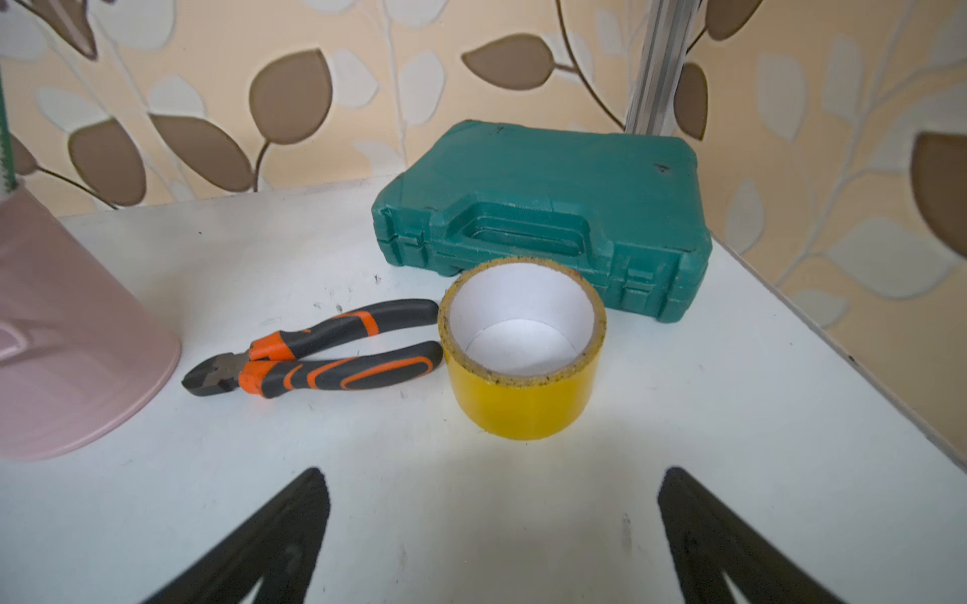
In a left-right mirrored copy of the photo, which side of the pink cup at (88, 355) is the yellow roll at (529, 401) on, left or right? Left
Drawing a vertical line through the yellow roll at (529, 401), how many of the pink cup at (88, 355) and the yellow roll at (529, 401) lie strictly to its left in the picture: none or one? One
